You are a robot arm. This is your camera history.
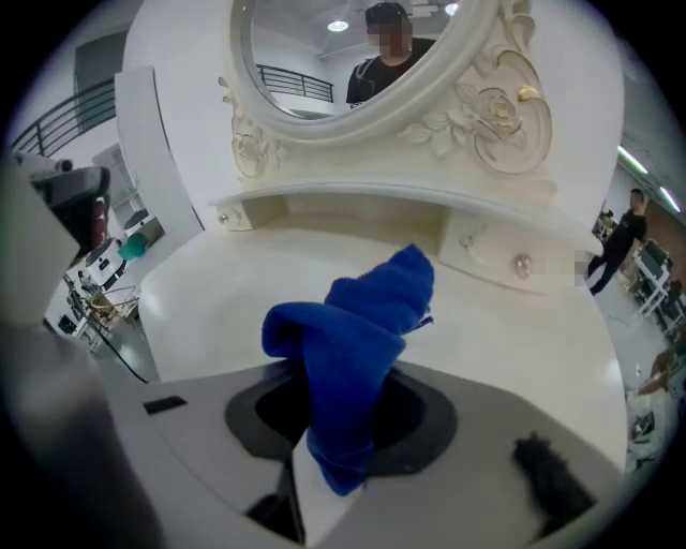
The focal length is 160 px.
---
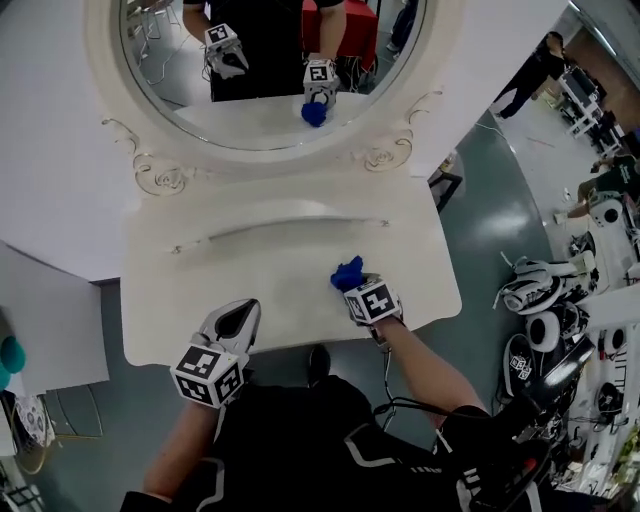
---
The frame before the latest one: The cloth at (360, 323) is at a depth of 73 mm.
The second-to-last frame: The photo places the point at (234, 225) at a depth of 357 mm.
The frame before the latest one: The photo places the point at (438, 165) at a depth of 190 mm.
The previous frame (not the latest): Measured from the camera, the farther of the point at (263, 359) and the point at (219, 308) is the point at (219, 308).
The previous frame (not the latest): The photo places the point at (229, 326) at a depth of 158 mm.
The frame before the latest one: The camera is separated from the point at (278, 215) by 389 mm.
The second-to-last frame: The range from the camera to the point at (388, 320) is 76 mm.
